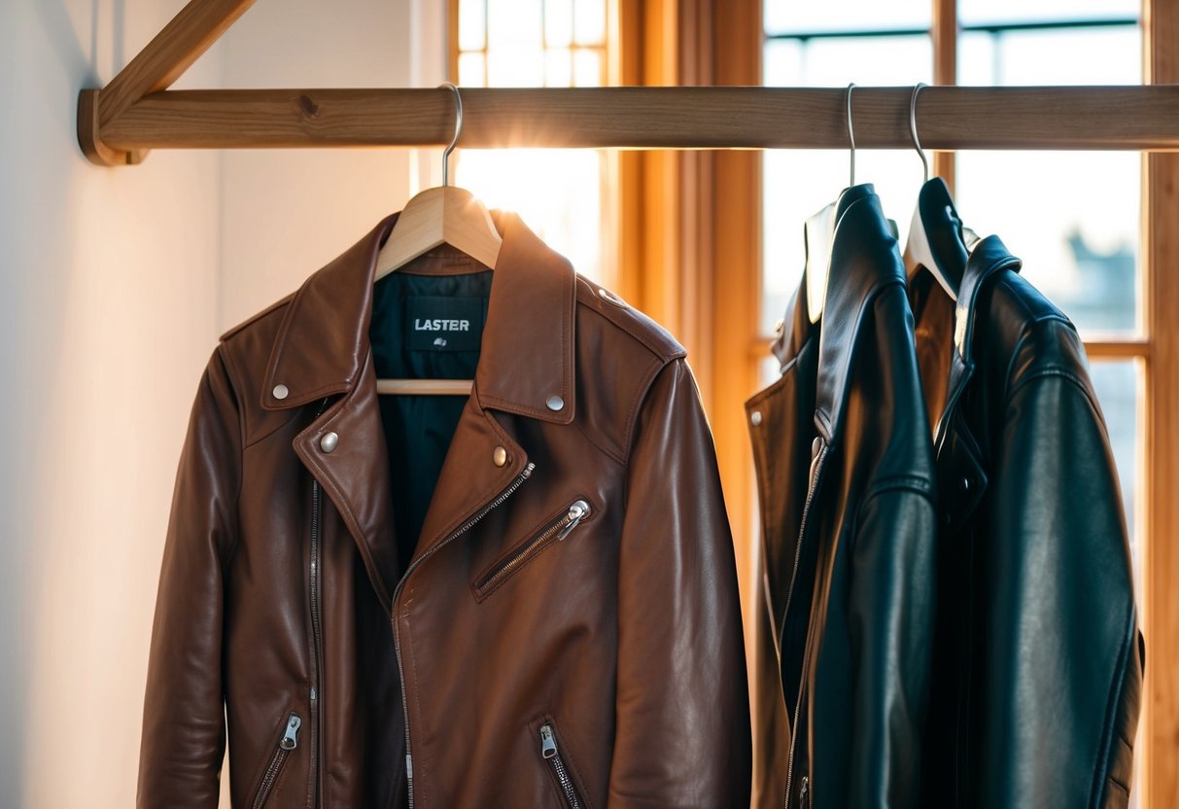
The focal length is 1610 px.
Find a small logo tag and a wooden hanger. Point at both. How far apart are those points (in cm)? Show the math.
Small logo tag: pixel (443, 323), depth ~ 133.7 cm
Wooden hanger: pixel (432, 232), depth ~ 127.9 cm
Gap across the image ~ 6.9 cm
Depth gap = 133.7 - 127.9 = 5.8 cm
Distance = sqrt(gap across the image**2 + depth gap**2) = sqrt(6.9**2 + 5.8**2) = 9.0 cm
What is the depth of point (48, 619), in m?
1.266
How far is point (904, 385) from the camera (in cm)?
107.4
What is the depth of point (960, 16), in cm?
176.0
